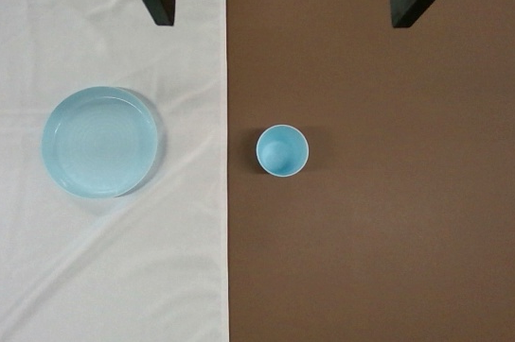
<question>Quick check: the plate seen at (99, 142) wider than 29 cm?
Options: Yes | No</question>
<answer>No</answer>
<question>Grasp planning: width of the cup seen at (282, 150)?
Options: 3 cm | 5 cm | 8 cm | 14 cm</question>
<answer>8 cm</answer>
